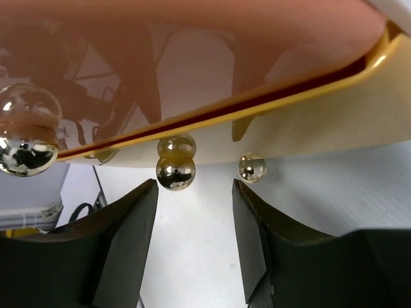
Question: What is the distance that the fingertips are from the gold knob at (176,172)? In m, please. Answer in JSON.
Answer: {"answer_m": 0.017}

